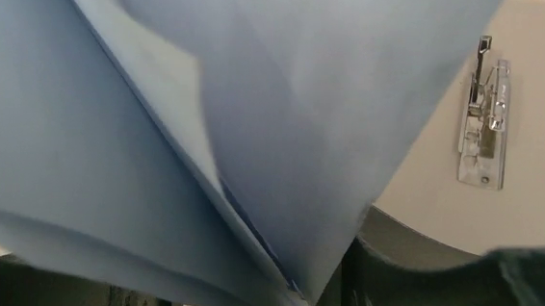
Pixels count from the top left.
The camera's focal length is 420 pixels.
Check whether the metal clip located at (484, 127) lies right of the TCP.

yes

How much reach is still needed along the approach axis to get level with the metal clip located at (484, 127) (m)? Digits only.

0.121

